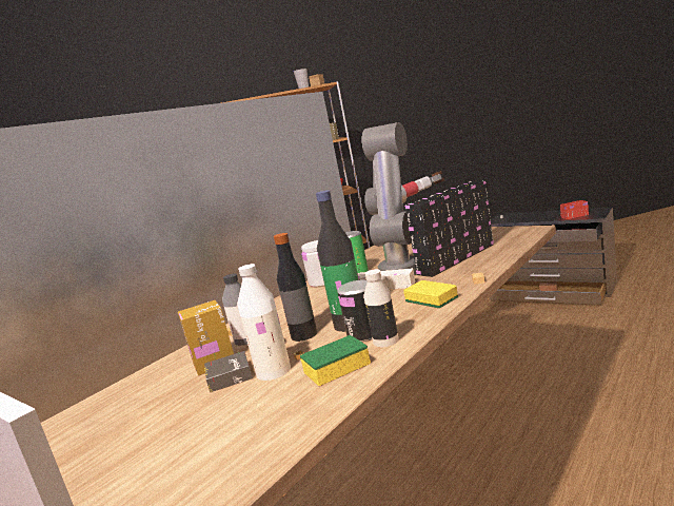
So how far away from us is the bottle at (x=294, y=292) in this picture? 3.5 feet
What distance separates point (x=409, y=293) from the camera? 3.8 feet
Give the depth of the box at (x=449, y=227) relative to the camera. 4.4 feet
